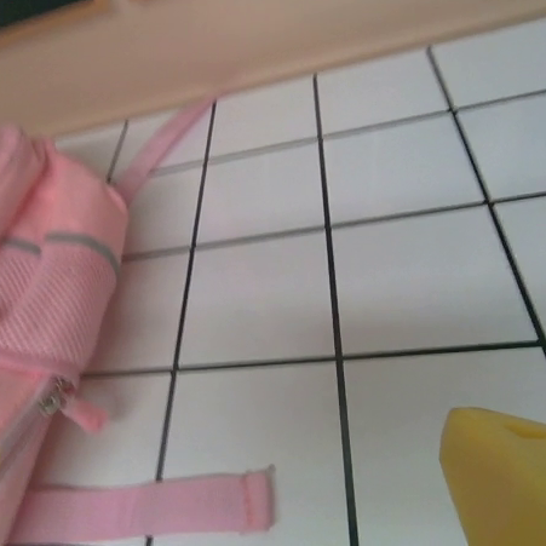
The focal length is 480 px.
How far past the fingertips, in the pointing direction, is the loose pink strap @ [147, 504]?
A) 6.6 centimetres B) 9.9 centimetres
B) 9.9 centimetres
is the loose pink strap @ [147, 504] more right than the gripper fingers
A) No B) Yes
A) No
What's the vertical misalignment between the gripper heading and the loose pink strap @ [147, 504], seen in the wrist cam?
A) 15.4 centimetres up B) 15.4 centimetres down
B) 15.4 centimetres down
